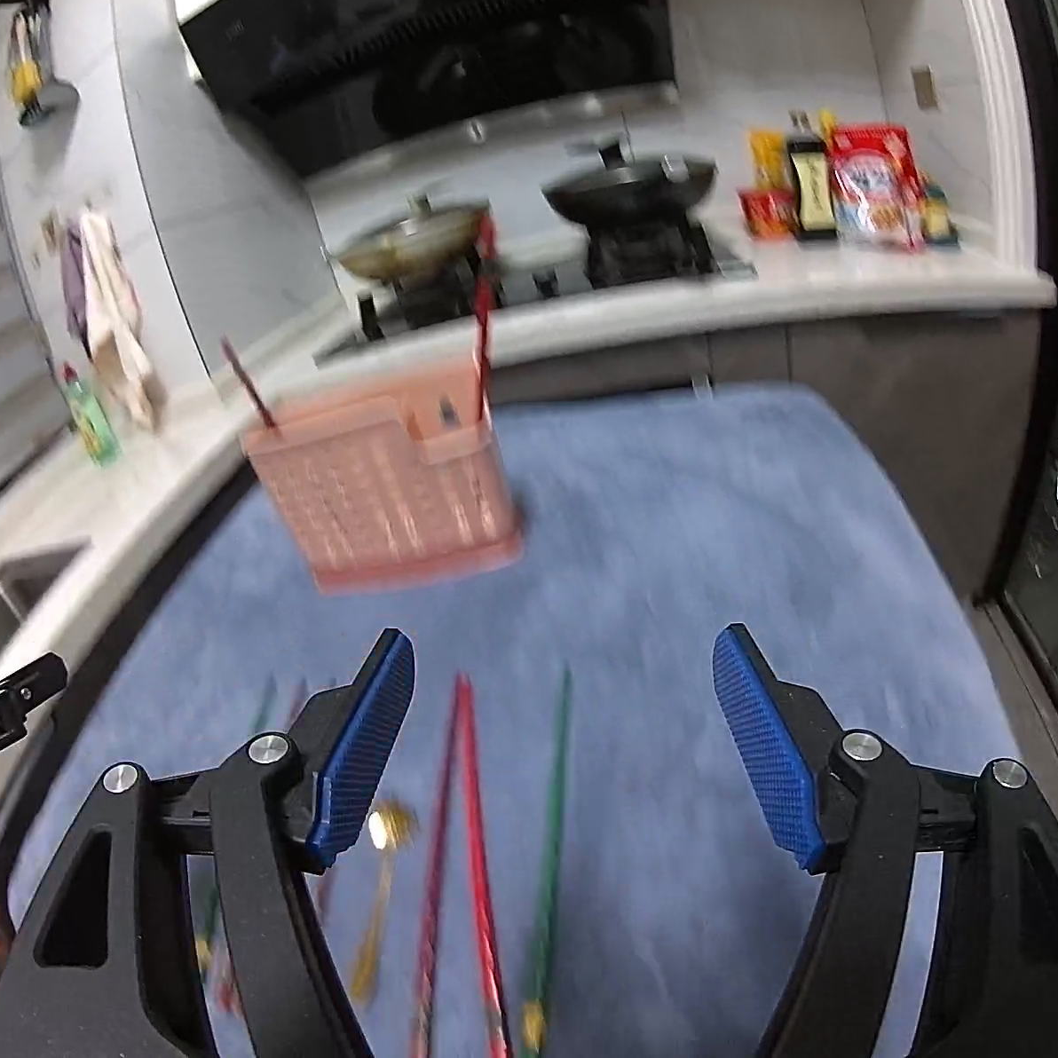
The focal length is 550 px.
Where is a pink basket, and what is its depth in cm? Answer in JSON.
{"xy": [384, 478], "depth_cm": 37.4}
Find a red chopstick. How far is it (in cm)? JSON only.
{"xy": [449, 755], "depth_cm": 28.6}
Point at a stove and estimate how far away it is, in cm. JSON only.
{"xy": [651, 254], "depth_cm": 92.6}
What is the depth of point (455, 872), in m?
0.23
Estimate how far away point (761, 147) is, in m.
0.99
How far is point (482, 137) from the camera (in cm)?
101.6
